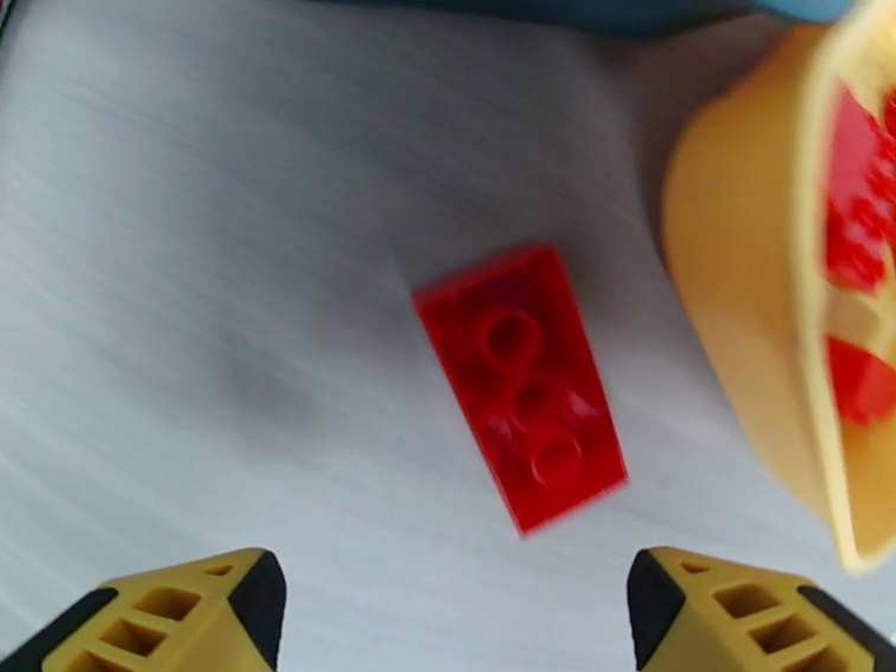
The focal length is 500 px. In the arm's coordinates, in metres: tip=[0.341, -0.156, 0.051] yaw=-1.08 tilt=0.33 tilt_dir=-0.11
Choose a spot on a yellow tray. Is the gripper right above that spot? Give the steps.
Yellow tray: pixel (747, 174)
Where the gripper would land: (418, 488)
Error right in the picture ~ 0.056 m
Error up in the picture ~ 0.083 m
Picture right, in the arm's axes = (cos(yaw), sin(yaw)) = (cos(-1.08), sin(-1.08)) = (0.471, -0.882)
Picture up, in the arm's axes = (-sin(yaw), cos(yaw)) = (0.882, 0.471)
Move = error right * picture right + error up * picture up = 0.056 * (0.471, -0.882) + 0.083 * (0.882, 0.471) = (0.100, -0.010) m
New position = tip + move = (0.341, -0.156) + (0.100, -0.010) = (0.441, -0.166) m
Distance to move = sqrt(0.100**2 + (-0.010)**2) = 0.100 m
Lined up (within 0.02 m)? 0.100 >= 0.02, so no
